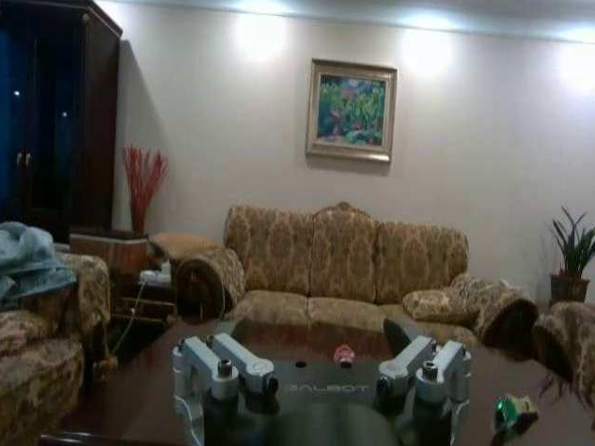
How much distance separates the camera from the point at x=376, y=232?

approximately 2.548 m

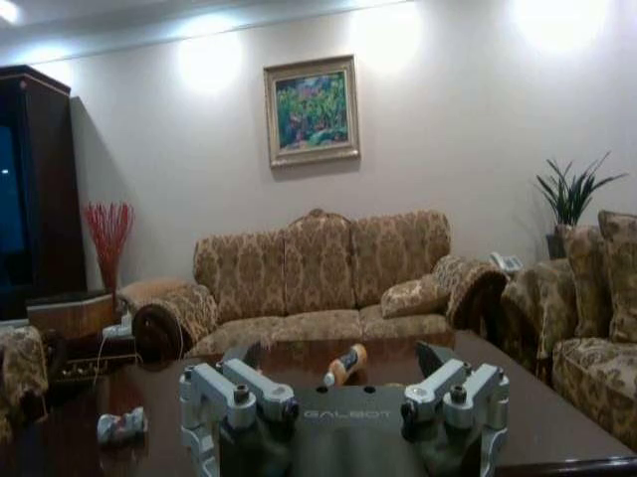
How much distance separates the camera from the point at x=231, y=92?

approximately 2.858 m

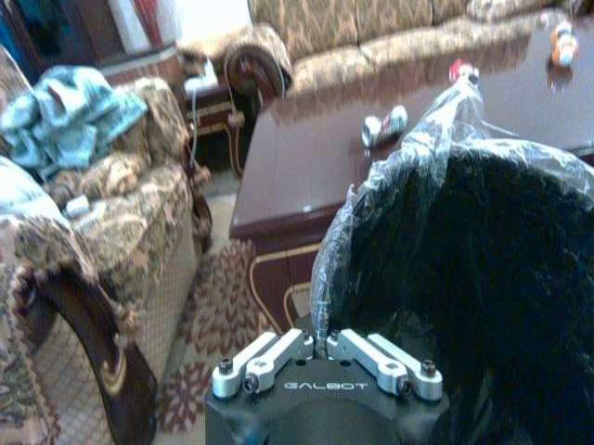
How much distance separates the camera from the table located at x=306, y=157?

approximately 0.892 m

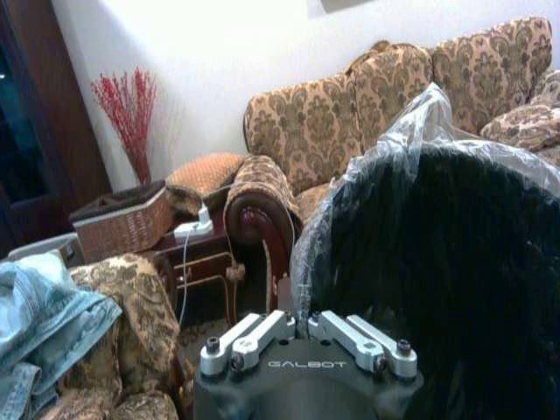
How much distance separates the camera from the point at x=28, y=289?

approximately 0.747 m

